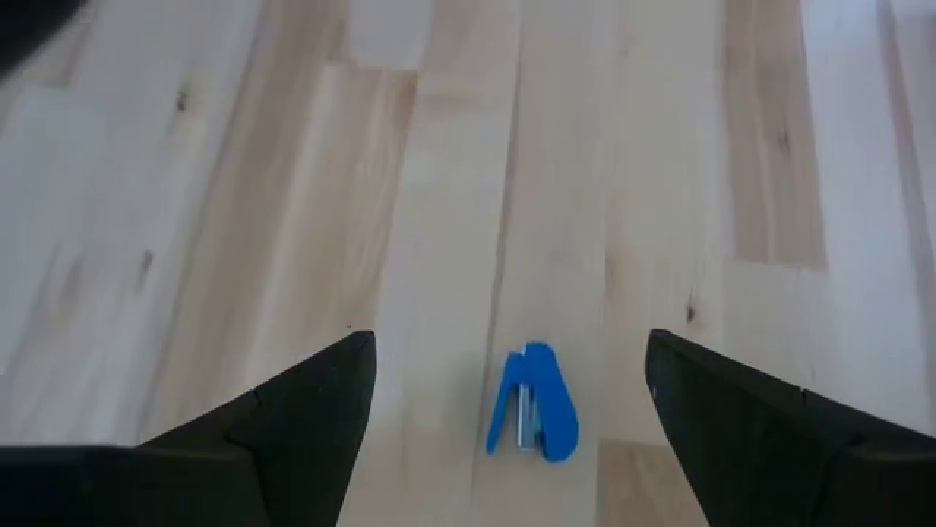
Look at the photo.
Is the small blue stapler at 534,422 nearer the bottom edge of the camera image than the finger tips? Yes.
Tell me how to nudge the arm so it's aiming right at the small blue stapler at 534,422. For a straight-on approach to the small blue stapler at 534,422, shift the end effector 1.1 centimeters to the right and 4.6 centimeters down.
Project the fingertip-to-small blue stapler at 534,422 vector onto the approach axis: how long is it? Along the gripper's pointing direction, the small blue stapler at 534,422 lies ahead of the fingertips by 3.4 centimeters.
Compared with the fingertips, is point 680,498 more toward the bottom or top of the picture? Point 680,498 is closer to the bottom edge than the fingertips.
